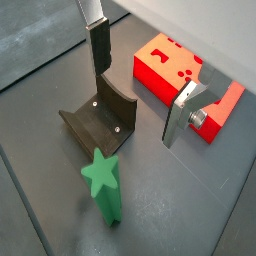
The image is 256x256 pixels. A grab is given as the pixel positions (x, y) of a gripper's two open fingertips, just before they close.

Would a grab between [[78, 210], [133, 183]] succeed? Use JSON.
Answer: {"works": true}

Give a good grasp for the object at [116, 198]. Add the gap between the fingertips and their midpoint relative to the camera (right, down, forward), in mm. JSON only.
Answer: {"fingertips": [[78, 195], [127, 178]], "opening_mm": 69, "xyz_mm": [-30, 62, 217]}

